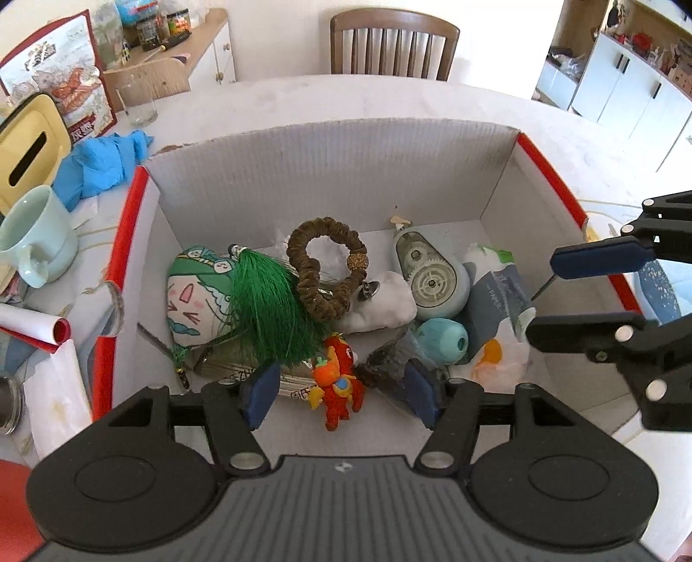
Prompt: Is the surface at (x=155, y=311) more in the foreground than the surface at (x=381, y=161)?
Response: yes

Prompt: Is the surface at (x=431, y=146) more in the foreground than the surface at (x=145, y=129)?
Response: yes

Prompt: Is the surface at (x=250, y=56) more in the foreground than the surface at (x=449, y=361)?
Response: no

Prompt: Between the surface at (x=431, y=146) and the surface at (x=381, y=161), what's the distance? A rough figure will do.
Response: around 4 cm

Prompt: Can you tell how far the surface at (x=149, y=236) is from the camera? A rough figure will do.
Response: around 17 cm

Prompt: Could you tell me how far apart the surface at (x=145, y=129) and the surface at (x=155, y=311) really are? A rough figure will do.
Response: around 37 cm

